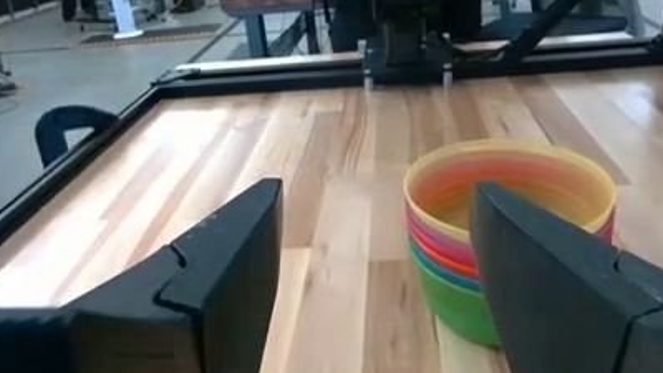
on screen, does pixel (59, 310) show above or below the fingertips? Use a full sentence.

In the image, pixel (59, 310) is below the fingertips.

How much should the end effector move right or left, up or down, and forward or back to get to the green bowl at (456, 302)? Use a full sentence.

Measured from the fingertips in the gripper frame, the green bowl at (456, 302) lies 6cm right, 15cm down and 16cm forward.

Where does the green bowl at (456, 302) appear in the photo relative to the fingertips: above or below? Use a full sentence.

In the photo, the green bowl at (456, 302) is below the fingertips.

